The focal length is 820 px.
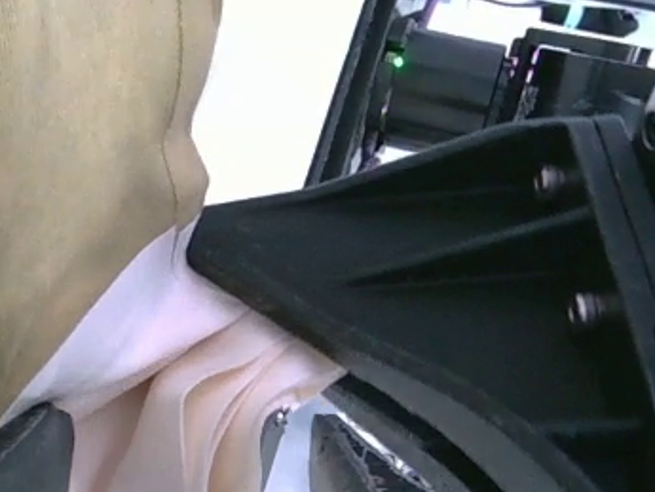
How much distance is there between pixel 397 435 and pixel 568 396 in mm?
35

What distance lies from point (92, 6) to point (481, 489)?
0.353ft

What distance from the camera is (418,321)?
0.508 feet

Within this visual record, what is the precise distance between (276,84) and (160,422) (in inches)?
5.72

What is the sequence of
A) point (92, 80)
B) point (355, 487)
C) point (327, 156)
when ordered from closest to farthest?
point (355, 487), point (92, 80), point (327, 156)

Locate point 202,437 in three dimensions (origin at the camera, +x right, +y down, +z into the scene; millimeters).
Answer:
(-24, 37, 153)

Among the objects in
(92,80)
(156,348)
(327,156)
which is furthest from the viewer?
(327,156)

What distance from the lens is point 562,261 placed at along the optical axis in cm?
16.0

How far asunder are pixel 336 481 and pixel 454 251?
0.204ft

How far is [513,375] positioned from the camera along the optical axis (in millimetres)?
147

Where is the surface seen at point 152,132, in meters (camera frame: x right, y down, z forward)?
(-0.032, -0.021, 0.151)

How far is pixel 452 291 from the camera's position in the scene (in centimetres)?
15.9

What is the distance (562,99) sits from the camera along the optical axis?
400 millimetres

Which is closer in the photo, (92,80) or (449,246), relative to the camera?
(92,80)

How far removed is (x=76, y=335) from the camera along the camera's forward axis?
0.137 metres

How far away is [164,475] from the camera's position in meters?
0.153

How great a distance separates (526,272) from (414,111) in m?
0.284

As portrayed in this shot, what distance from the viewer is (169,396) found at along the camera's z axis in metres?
0.154

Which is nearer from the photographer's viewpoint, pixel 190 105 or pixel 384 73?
pixel 190 105

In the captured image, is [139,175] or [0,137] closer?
[0,137]

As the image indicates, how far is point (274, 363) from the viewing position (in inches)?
6.36

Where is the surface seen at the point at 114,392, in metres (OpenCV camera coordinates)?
(-0.041, 0.028, 0.154)
